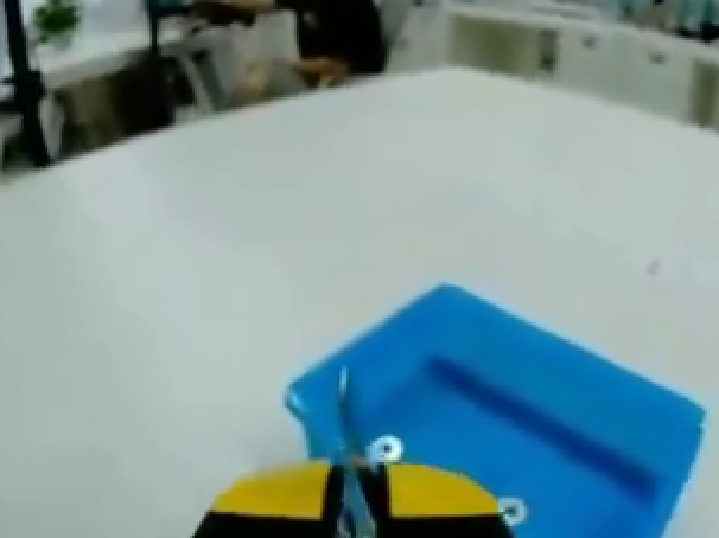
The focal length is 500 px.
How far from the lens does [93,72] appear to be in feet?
5.680

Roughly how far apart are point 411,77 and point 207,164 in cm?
58.3

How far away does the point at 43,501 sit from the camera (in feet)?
0.690

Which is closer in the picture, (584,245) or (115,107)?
(584,245)

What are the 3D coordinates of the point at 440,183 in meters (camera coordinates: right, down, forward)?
(0.089, -0.093, 0.541)

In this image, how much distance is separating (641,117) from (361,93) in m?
0.535

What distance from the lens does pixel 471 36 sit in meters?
3.263

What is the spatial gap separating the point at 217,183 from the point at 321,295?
0.250 m

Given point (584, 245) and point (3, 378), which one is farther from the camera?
point (584, 245)

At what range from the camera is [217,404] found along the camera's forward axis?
28.2 centimetres

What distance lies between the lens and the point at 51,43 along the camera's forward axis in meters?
2.287

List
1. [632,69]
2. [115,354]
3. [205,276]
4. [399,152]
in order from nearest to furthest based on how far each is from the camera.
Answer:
[115,354] → [205,276] → [399,152] → [632,69]

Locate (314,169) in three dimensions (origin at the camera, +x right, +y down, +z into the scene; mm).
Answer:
(-53, -117, 582)

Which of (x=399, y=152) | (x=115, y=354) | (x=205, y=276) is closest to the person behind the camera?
(x=115, y=354)

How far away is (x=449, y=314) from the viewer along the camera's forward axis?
28.7 centimetres

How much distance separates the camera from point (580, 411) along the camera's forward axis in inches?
9.65

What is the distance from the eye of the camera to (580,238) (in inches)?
17.25

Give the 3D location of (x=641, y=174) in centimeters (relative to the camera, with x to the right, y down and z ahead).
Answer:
(36.6, -11.4, 56.6)

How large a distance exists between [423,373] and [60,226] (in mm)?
412

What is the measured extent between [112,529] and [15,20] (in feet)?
2.818

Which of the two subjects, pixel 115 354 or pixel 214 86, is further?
pixel 214 86

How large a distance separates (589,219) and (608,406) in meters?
0.284

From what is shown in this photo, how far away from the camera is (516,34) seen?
3.338 metres
